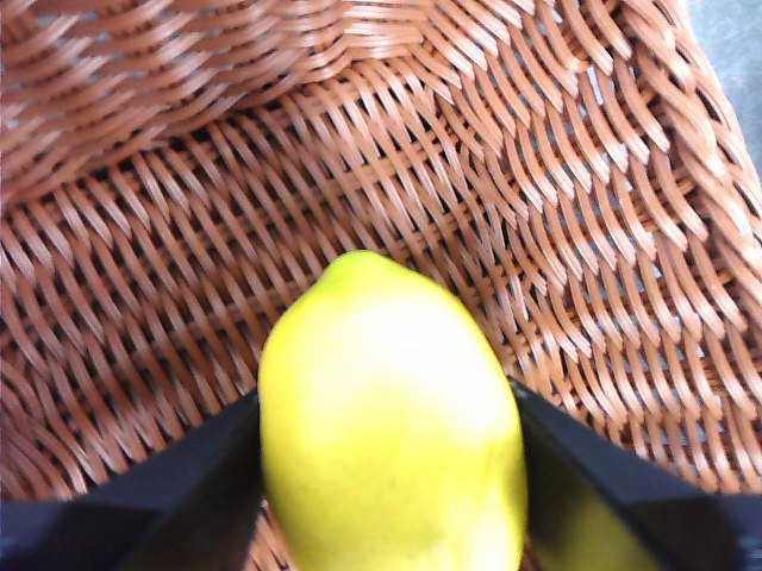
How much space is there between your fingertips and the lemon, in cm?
4.1 cm.
